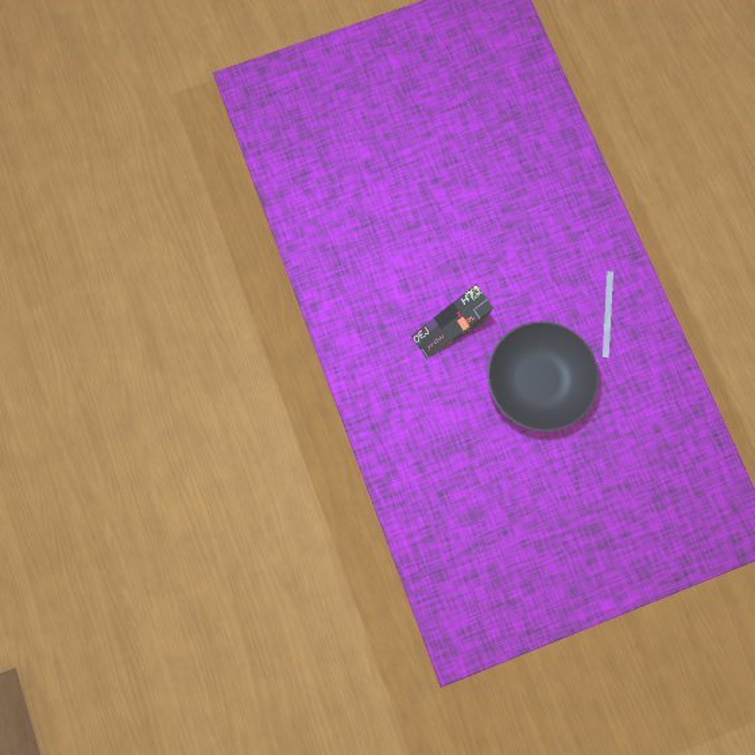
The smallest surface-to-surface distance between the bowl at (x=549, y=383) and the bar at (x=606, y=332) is 39 millimeters.
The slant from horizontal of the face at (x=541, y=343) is 37 deg.
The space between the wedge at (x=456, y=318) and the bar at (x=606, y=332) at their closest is 178 millimeters.
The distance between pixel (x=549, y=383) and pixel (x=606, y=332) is 116 millimeters.
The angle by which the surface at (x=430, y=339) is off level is 40 deg.
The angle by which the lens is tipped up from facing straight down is 9 deg.
